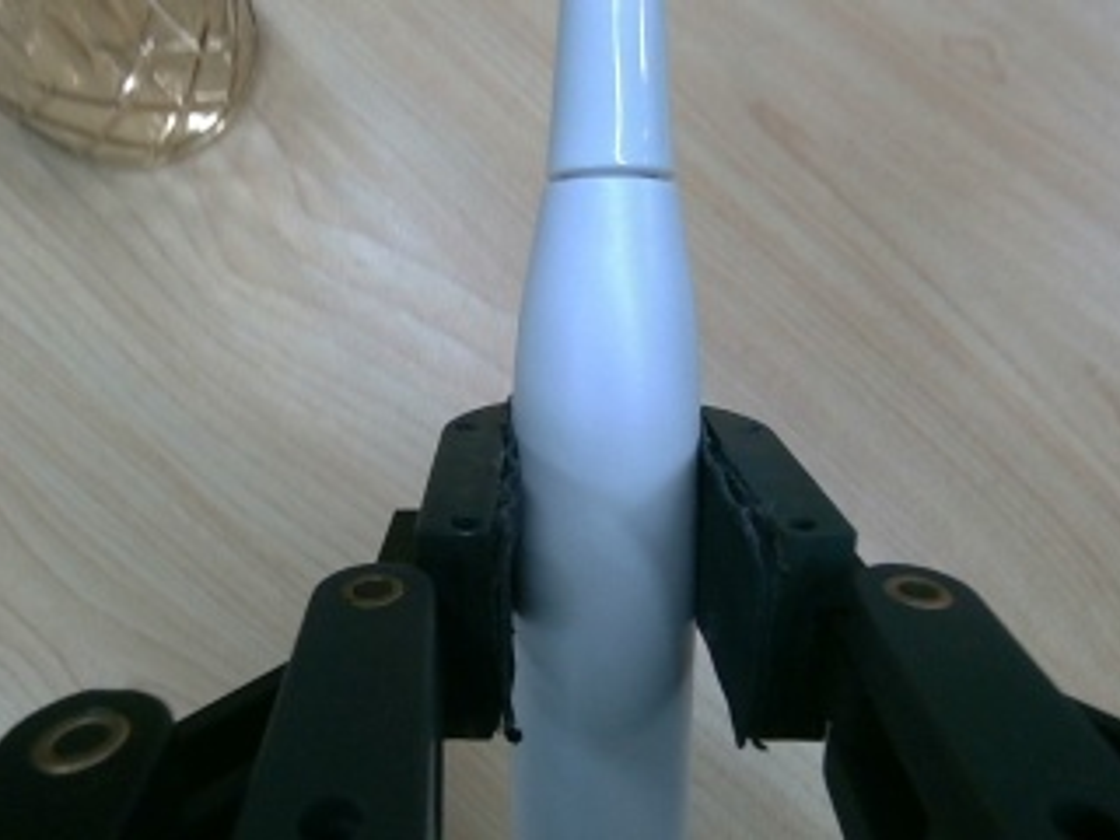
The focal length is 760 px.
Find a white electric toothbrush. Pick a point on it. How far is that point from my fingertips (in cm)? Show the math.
Where the fingertips would meet: at (597, 463), depth ~ 11.2 cm
White electric toothbrush: at (603, 435), depth ~ 8.7 cm
Forward = object depth - fingertip depth = 8.7 - 11.2 = -2.5 cm
Right of the fingertips ~ -0.1 cm
Down from the fingertips ~ -0.5 cm
Straight-line distance = sqrt(forward**2 + right**2 + down**2) = sqrt((-2.5)**2 + (-0.1)**2 + (-0.5)**2) = 2.6 cm
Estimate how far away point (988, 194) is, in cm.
21.4
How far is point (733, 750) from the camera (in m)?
0.186
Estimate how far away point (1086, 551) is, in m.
0.199
